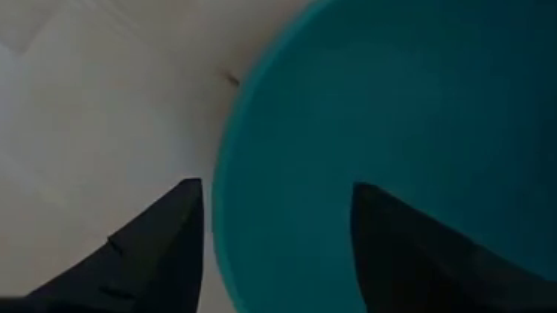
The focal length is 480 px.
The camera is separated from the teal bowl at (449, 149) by 21.6 cm.
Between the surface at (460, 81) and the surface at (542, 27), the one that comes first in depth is the surface at (542, 27).
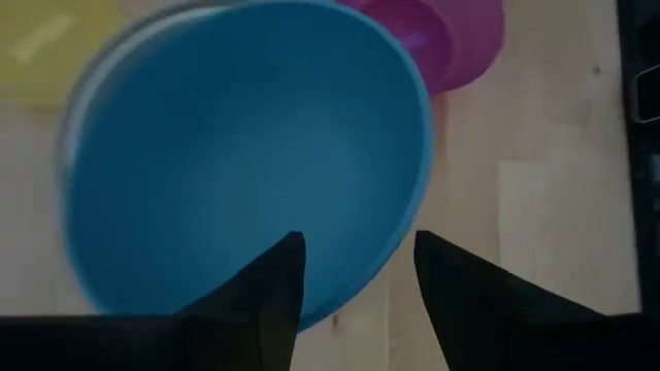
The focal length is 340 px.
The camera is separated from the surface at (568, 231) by 26.5 cm.
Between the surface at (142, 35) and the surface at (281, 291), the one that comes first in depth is the surface at (281, 291).
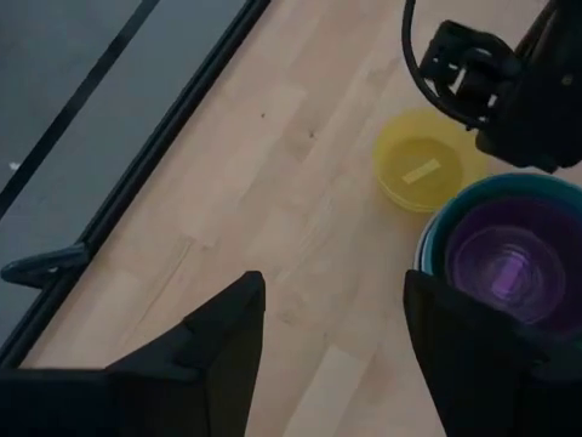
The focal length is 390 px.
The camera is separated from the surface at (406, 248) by 43.1 cm.
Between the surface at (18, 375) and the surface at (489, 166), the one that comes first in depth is the surface at (18, 375).
